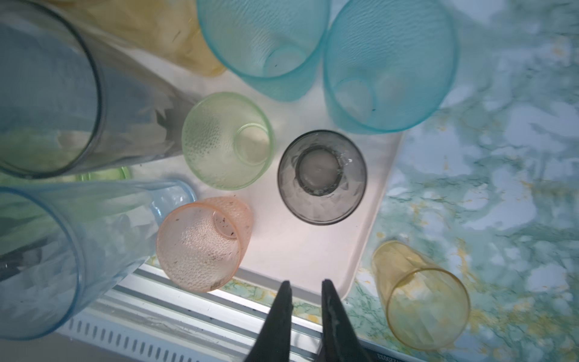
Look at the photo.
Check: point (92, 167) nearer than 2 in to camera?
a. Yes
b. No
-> b
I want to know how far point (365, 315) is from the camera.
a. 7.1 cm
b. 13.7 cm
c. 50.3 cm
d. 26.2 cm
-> d
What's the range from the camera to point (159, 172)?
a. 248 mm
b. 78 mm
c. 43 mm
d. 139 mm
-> a
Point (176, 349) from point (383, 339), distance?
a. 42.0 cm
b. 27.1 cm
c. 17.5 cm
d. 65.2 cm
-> b
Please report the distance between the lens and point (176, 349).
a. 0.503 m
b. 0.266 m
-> b
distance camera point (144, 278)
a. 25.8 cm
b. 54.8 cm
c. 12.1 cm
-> a
